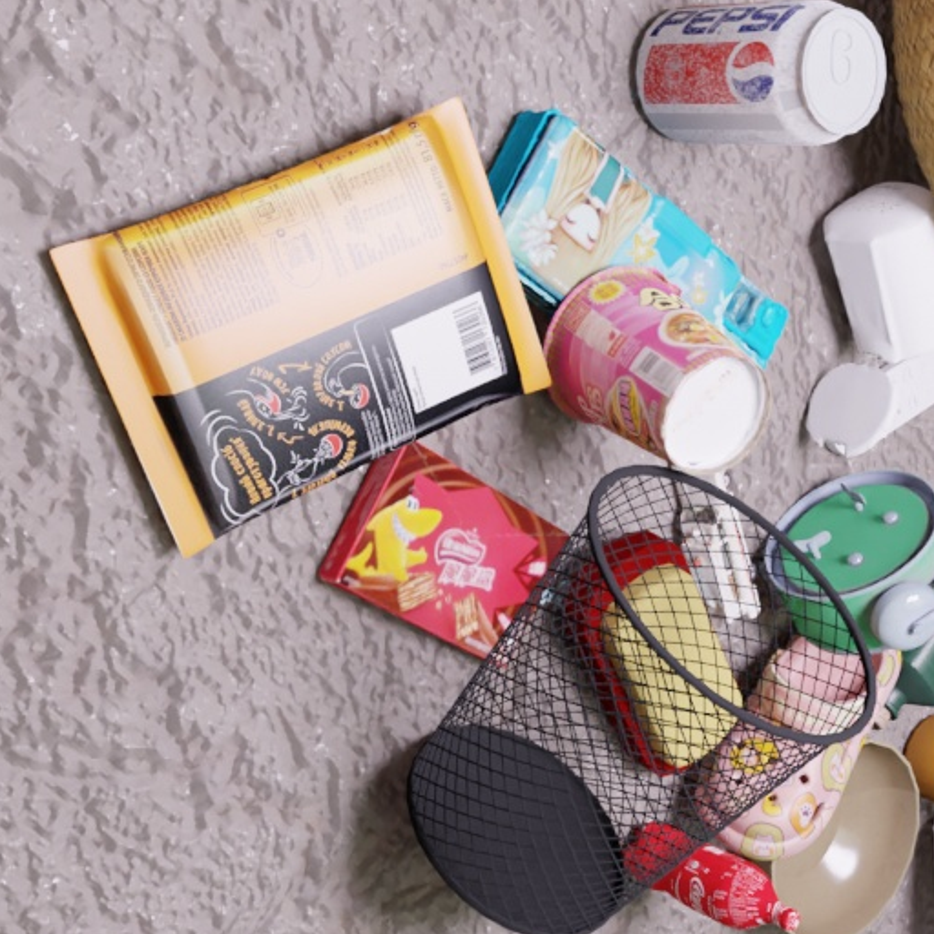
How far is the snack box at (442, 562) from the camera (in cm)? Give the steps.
Endpoints: (353, 497), (526, 601)
Real size ~ 11.3 cm
Apparent size = sqrt((526 - 353)**2 + (601 - 497)**2) = 202 px
Focal length ~ 1670 px
Distance = focal length * real size / apparent size = 1670 * 11.3 / 202 = 93.4 cm
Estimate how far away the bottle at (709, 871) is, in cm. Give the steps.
Endpoints: (627, 845), (798, 924)
Real size ~ 11.8 cm
Apparent size = sqrt((798 - 627)**2 + (924 - 845)**2) = 188 px
Distance = focal length * real size / apparent size = 1670 * 11.8 / 188 = 104.8 cm
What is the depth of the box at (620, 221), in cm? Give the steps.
Endpoints: (500, 145), (768, 364)
Real size ~ 20.3 cm
Apparent size = sqrt((768 - 500)**2 + (364 - 145)**2) = 346 px
Distance = focal length * real size / apparent size = 1670 * 20.3 / 346 = 98.0 cm
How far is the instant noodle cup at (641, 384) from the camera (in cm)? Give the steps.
Endpoints: (554, 313), (764, 416)
Real size ~ 12.9 cm
Apparent size = sqrt((764 - 554)**2 + (416 - 313)**2) = 234 px
Distance = focal length * real size / apparent size = 1670 * 12.9 / 234 = 92.1 cm
